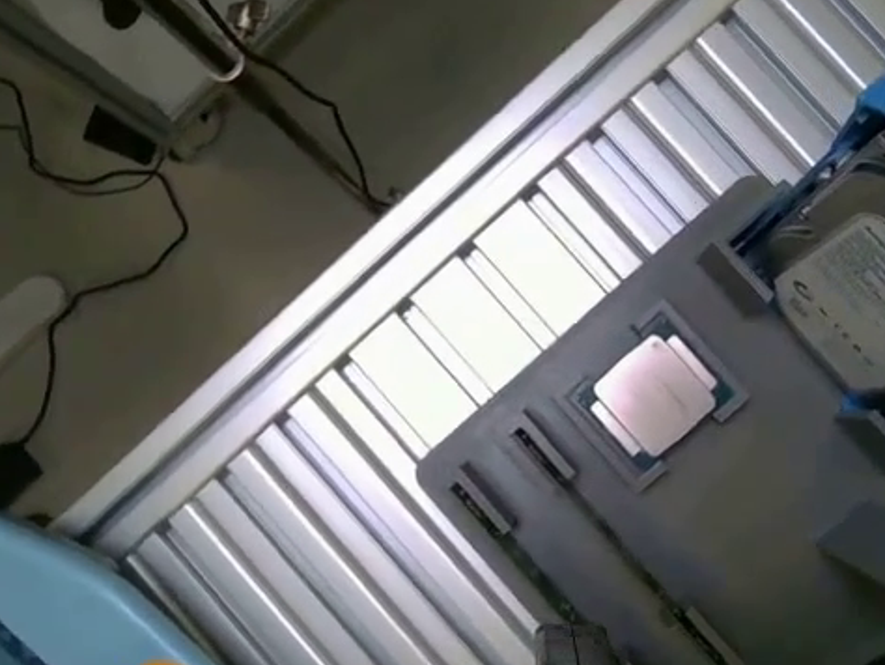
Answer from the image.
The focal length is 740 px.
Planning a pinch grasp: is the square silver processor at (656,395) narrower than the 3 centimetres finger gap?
No
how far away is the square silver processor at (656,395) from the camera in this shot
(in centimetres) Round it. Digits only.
32
